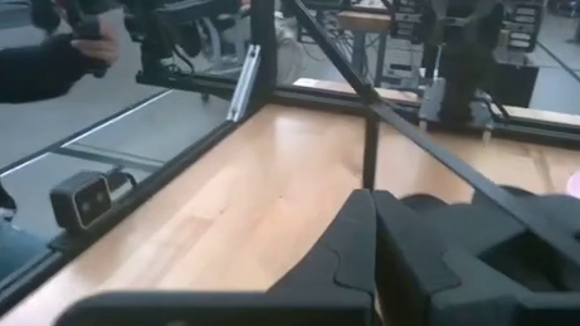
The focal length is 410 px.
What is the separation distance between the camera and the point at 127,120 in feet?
9.696

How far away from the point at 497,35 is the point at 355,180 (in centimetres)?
25.2

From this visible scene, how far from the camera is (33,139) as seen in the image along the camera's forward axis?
2685 mm

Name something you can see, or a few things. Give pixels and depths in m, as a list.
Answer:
- dark sleeve [42,69]: 0.646 m

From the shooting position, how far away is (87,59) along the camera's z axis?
2.154 feet

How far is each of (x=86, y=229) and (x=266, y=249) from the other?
0.583ft

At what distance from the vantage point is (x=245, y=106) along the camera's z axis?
74.3 centimetres

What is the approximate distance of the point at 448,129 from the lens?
68.8 cm

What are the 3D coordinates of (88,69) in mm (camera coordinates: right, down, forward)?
(-314, -147, 671)

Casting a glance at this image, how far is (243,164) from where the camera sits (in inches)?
22.68

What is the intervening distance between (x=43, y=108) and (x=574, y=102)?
13.657ft

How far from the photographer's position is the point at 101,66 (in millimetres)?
672

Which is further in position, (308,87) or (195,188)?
(308,87)

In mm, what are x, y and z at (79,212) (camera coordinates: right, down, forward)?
(-201, 47, 416)

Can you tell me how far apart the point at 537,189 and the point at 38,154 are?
265.9cm

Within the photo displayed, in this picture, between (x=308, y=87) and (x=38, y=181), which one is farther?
(x=38, y=181)

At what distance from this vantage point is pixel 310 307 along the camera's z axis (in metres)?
0.038
